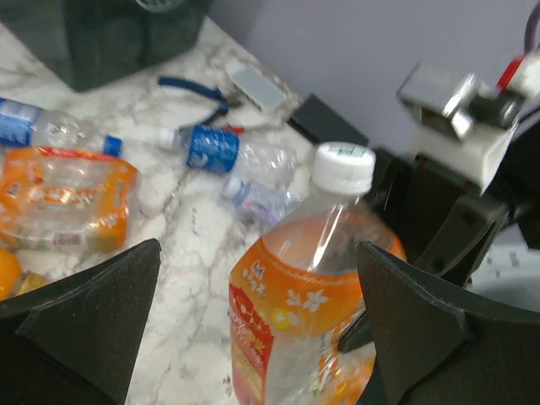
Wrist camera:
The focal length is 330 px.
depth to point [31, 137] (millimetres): 390
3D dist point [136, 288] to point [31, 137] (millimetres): 374
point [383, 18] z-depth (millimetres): 571
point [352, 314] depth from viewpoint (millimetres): 182
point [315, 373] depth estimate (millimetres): 202
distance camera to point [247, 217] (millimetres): 516
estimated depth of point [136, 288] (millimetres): 123
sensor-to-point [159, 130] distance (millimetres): 524
